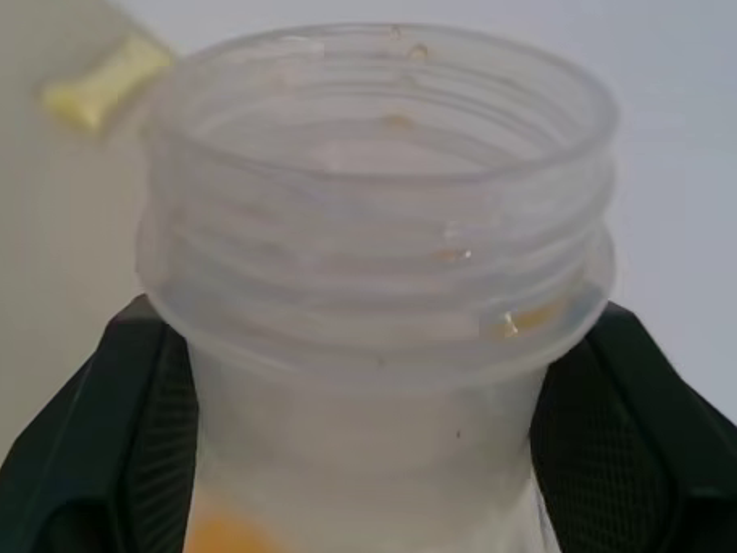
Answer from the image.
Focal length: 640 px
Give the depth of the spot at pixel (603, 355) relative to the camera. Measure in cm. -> 7.4 cm
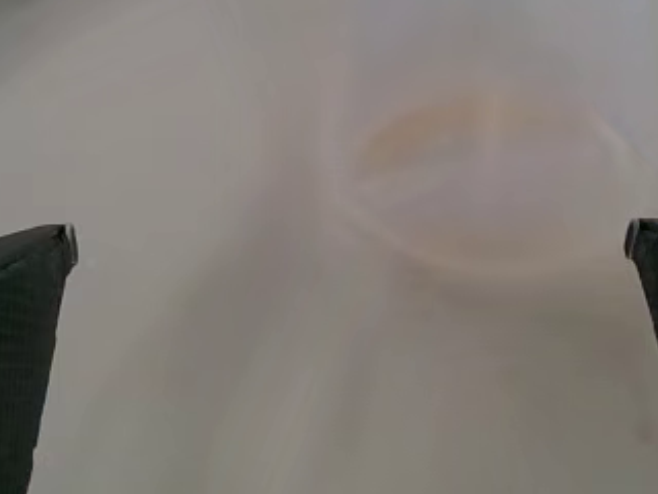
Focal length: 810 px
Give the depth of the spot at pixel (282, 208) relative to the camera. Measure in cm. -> 23.4 cm
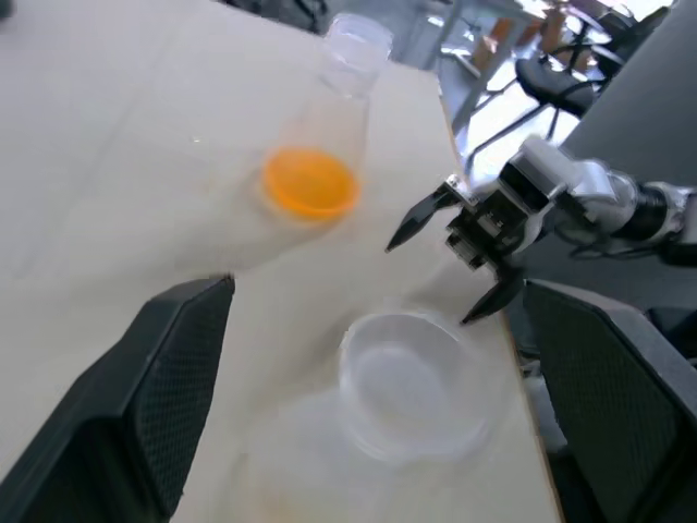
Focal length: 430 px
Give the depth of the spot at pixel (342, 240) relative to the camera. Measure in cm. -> 39.1 cm
